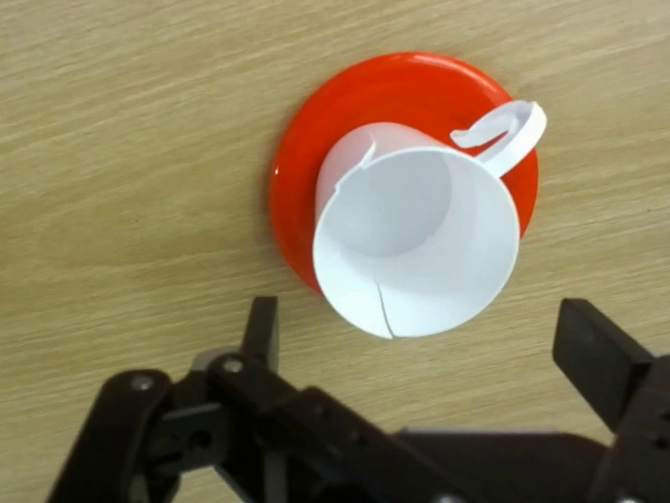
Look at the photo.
**what is distance of the point at (14, 41) to the camera
(in inches)**
Approximately 8.9 inches.

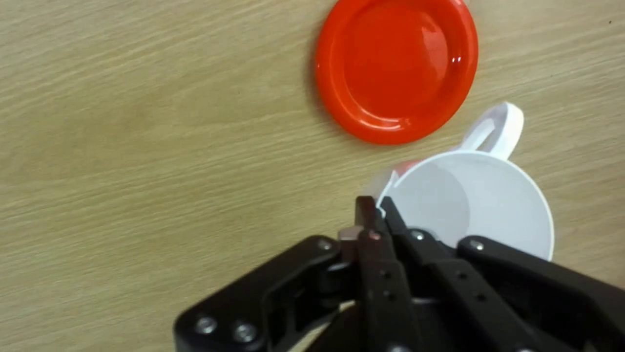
**what is distance of the point at (427, 264) to the camera
(in inches)**
Approximately 4.2 inches.

